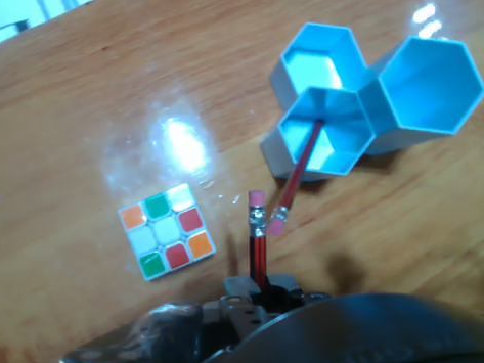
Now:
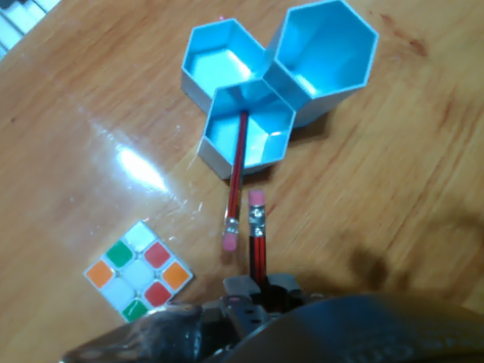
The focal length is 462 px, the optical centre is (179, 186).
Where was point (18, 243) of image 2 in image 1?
[68, 162]
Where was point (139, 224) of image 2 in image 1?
[184, 185]
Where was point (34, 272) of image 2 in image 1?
[72, 193]
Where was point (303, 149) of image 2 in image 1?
[361, 177]
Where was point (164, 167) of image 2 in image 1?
[223, 144]
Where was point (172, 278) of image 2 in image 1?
[196, 246]
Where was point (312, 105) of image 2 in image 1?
[392, 136]
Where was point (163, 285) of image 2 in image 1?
[185, 249]
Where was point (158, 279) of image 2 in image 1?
[182, 242]
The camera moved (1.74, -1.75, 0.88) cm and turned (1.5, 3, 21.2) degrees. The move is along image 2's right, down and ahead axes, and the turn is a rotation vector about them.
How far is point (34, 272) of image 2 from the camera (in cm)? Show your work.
Match in image 1: (72, 193)
Lens distortion: small
With the camera's turn undone = (72, 193) rotated by (-1.5, -3, -21.2) degrees = (59, 248)
Parallax in x = 59 - 34 = 25 px
Pixels from centre = 59 - 179 = -120 px
Depth = (focal length × move right - pixels from centre × move ahead) / parallax = (462 × 1.74 - (-120) × 0.88) / 25 = (803.88 - (-105.6)) / 25 = 909.48 / 25 = 36.4 cm
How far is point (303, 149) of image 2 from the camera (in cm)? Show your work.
Match in image 1: (361, 177)
Lens distortion: small
With the camera's turn undone = (361, 177) rotated by (-1.5, -3, -21.2) degrees = (321, 129)
Parallax in y = 129 - 149 = -20 px
Pixels from centre = 129 - 186 = -57 px
Depth = (focal length × move down - pixels from centre × move ahead) / parallax = (462 × (-1.75) - (-57) × 0.88) / (-20) = (-808.5 - (-50.16)) / (-20) = -758.34 / (-20) = 37.9 cm
